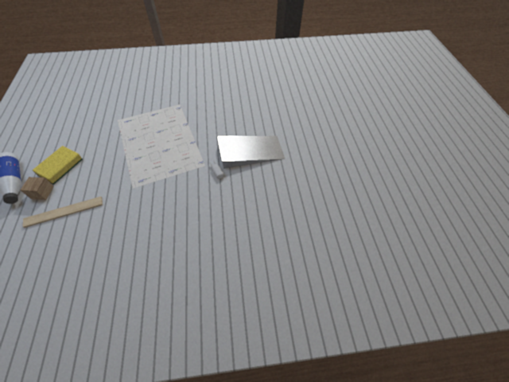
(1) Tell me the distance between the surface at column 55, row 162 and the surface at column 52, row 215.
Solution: 17 centimeters
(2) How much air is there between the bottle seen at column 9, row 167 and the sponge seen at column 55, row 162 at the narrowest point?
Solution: 3 centimeters
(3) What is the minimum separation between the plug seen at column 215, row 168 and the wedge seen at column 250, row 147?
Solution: 1 centimeter
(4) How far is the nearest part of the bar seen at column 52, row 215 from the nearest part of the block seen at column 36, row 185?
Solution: 4 centimeters
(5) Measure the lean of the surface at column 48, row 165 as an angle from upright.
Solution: 90°
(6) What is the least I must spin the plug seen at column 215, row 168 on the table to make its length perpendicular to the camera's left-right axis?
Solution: 30°
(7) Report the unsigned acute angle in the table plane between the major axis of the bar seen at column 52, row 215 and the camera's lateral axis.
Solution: 21°
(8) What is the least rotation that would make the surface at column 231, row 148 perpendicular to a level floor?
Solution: 79°
